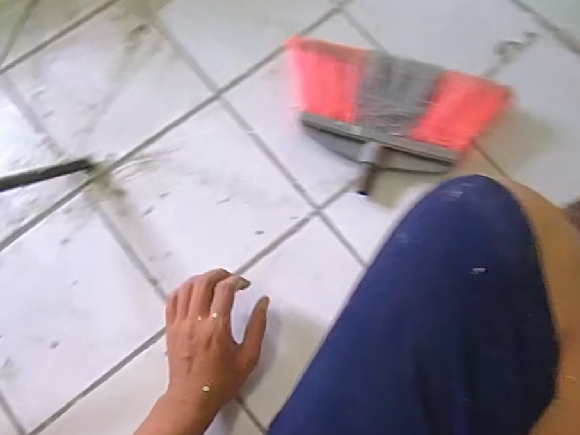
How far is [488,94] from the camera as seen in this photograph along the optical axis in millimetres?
584

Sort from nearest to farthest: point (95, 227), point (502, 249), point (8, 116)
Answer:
point (502, 249), point (95, 227), point (8, 116)

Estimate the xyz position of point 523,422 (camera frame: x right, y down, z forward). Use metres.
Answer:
(0.154, 0.135, 0.296)

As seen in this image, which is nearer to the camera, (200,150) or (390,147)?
(390,147)

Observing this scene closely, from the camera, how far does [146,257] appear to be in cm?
61.0

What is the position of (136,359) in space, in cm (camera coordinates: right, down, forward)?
(-18.3, 17.0, 57.6)

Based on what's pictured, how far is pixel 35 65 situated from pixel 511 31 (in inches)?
26.13

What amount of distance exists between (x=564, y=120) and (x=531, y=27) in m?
0.135

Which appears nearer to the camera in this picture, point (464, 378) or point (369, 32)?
point (464, 378)

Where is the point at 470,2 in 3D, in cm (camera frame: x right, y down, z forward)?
(25.4, -30.1, 67.4)

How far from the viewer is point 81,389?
1.867 feet

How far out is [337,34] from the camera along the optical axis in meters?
0.695

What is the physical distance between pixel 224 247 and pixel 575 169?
0.488m

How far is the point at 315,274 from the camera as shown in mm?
579

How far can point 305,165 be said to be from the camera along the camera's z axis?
618 millimetres

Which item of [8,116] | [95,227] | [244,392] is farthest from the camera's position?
[8,116]

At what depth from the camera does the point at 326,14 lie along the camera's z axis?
700 mm

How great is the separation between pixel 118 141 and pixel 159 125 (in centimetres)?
5.8

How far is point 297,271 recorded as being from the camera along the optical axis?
585 mm

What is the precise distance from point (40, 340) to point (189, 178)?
26.6cm

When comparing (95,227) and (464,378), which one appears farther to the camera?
(95,227)

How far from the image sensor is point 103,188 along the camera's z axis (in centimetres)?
63.7

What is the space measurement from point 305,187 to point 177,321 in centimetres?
22.9
